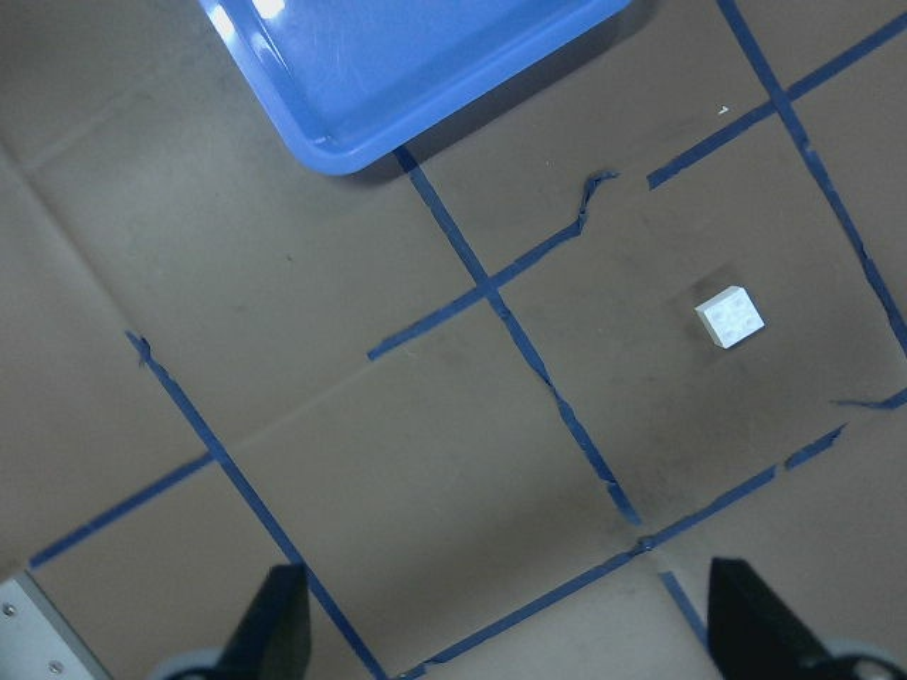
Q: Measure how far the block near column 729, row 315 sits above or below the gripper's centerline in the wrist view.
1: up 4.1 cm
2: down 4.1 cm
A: 1
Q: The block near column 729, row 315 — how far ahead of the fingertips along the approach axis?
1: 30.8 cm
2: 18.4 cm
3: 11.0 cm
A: 1
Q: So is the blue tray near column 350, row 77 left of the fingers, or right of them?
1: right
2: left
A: 2
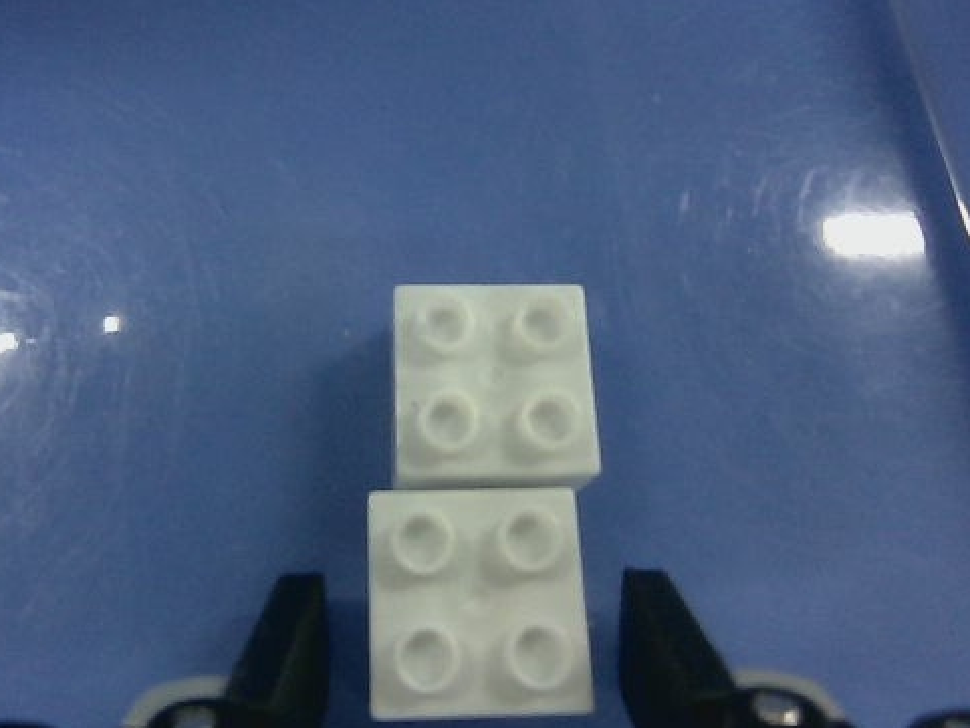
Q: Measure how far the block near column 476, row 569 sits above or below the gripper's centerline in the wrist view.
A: Up 1.8 cm.
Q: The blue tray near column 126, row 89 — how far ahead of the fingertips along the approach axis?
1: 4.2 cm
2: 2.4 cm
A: 1
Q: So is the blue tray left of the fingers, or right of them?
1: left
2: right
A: 1
